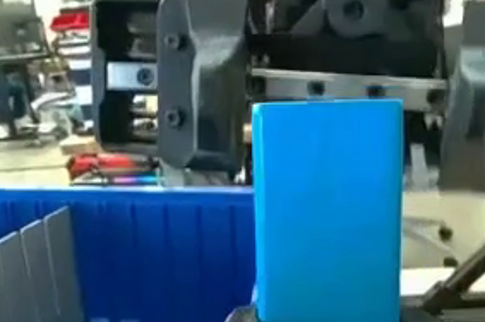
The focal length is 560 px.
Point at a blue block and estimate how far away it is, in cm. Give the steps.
Position in the image: (326, 144)
Edges: (257, 305), (398, 305)
Size in pixels = 398 - 257 = 141 px
Actual size ~ 2.4 cm
Distance from the camera = focal length * actual size / size in pixels = 560 * 2.4 / 141 = 9.5 cm
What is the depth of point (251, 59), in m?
0.191
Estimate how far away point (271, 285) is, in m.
0.098
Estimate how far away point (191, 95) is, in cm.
17.7
